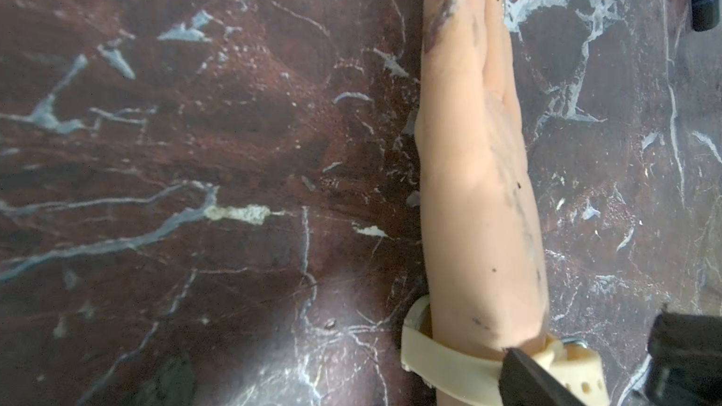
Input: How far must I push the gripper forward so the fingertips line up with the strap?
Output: 0.6 centimeters
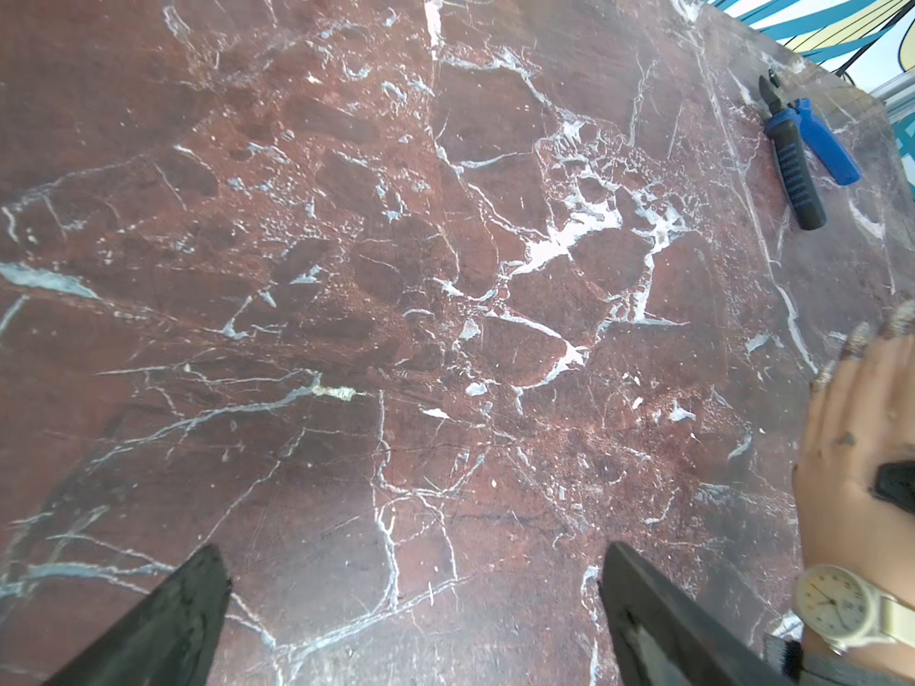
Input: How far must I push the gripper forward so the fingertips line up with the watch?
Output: 5.9 centimeters
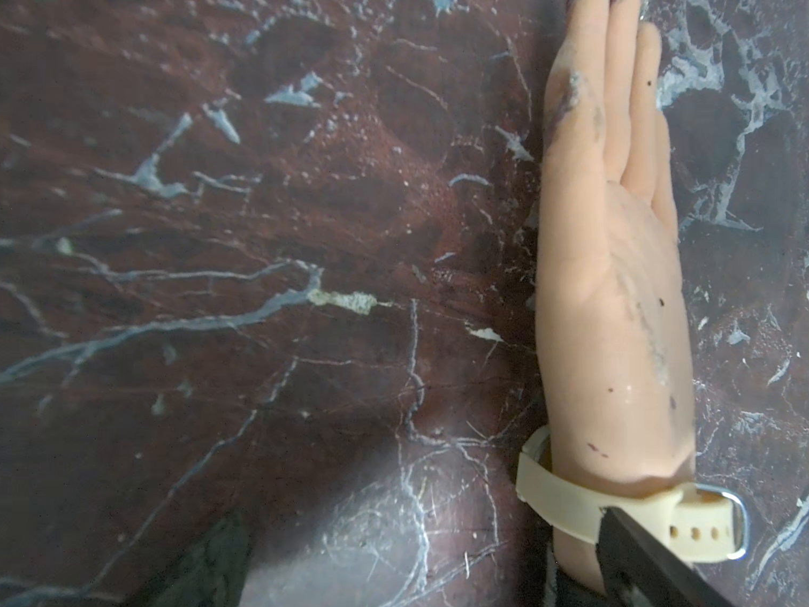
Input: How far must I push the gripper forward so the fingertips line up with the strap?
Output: 0.6 centimeters
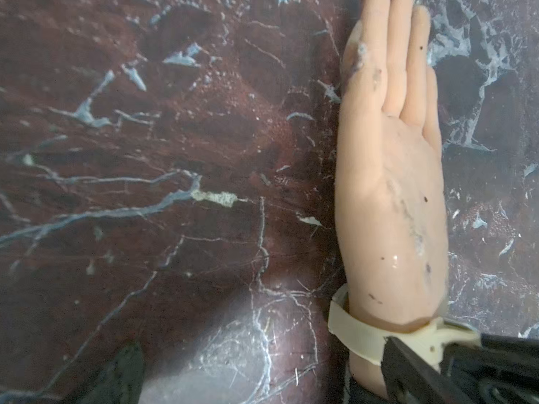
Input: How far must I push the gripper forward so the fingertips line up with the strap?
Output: 1.4 centimeters
